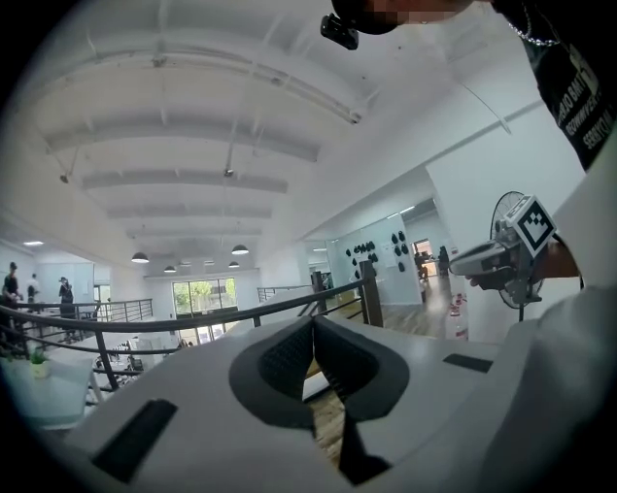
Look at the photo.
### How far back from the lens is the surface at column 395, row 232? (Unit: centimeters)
I'd estimate 338.8 cm.

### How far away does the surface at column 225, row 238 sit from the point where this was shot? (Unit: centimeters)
583.2 cm from the camera.

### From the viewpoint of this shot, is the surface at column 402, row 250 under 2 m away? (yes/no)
No.

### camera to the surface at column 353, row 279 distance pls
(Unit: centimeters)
About 459.5 cm.

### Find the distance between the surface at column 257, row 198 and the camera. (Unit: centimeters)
About 423.7 cm.

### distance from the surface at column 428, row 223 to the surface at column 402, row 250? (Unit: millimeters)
Roughly 3670 mm.

